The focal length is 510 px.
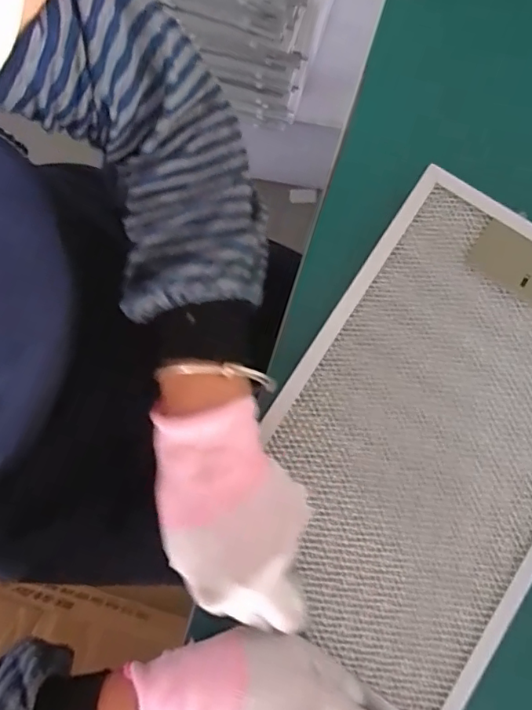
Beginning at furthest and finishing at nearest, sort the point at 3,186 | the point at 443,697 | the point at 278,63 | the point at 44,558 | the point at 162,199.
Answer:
the point at 278,63 → the point at 44,558 → the point at 443,697 → the point at 162,199 → the point at 3,186

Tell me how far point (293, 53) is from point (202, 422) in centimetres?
66.2

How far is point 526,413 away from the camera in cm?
35.5

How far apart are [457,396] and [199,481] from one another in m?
0.19

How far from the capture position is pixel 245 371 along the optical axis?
1.011 ft

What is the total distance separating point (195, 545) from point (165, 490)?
0.03 meters

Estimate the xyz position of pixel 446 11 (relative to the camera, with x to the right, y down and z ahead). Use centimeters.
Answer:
(19.9, -37.8, 50.7)

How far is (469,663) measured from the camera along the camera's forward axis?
0.35 metres

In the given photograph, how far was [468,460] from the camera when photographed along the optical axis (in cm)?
35.8

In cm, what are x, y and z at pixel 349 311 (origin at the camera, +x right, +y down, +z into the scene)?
(6.3, -3.6, 37.0)

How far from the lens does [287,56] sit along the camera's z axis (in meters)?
0.73

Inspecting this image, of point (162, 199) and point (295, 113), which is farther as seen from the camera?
point (295, 113)

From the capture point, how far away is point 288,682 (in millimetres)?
318

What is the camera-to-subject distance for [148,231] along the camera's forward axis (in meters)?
0.29

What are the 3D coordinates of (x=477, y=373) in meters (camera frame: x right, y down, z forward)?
(0.154, 0.009, 0.362)

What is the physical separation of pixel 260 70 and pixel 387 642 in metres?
0.78

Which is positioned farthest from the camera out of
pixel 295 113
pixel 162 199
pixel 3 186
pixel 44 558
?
pixel 295 113

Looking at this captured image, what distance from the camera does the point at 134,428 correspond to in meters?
0.49

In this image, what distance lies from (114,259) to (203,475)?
0.784 feet

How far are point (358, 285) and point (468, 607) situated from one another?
9.04 inches

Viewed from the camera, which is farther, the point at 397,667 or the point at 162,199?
the point at 397,667

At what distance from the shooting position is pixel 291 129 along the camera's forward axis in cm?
95.2
